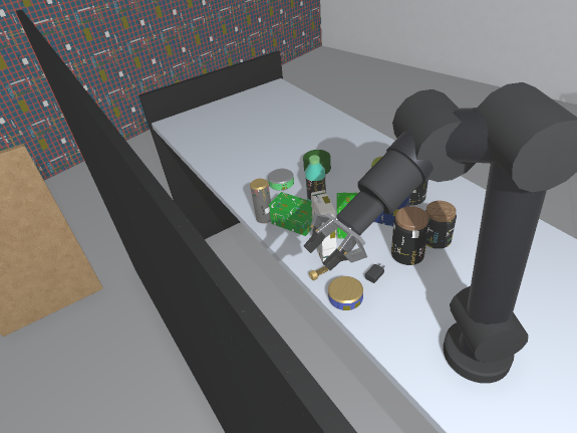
Question: How far is the spot at pixel [372, 241] to the box near [291, 213]? Use a full sentence.
Answer: The spot at pixel [372, 241] and the box near [291, 213] are 0.24 m apart.

Question: Please tell me the depth of the can near [345, 292] as seen from the camera. Use a full sentence.
Answer: From the viewpoint of this photo, the can near [345, 292] is 1.04 m away.

Question: Let me check the distance from the can near [345, 292] to the bottle near [314, 177]. Use a full sentence.
Answer: The can near [345, 292] and the bottle near [314, 177] are 0.40 m apart.

Question: What is the true 3D distance from the jar near [409, 235] to the spot at pixel [486, 134]? Use a full sentence.
Answer: The segment joining the jar near [409, 235] and the spot at pixel [486, 134] has a length of 0.50 m.

Question: What is the direct line distance between the spot at pixel [131, 377] and the spot at pixel [16, 381]? Use a full sentence.
Answer: distance from the spot at pixel [131, 377] to the spot at pixel [16, 381] is roughly 0.49 m

Question: quick check: the box near [291, 213] or the jar near [409, 235] closer to cam? Use a full sentence.
Answer: Comparing the box near [291, 213] with the jar near [409, 235], the nearer to the camera is the jar.

Question: Which of the bottle near [314, 177] or the spot at pixel [486, 134] is the shorter distance from the camera? Use a full sentence.
Answer: In the depth comparison of the bottle near [314, 177] and the spot at pixel [486, 134], the closer one is the spot at pixel [486, 134].

Question: How far is it from the spot at pixel [514, 228] over to the spot at pixel [256, 187]? Use a full sentence.
Answer: The distance of the spot at pixel [514, 228] from the spot at pixel [256, 187] is about 0.73 m.

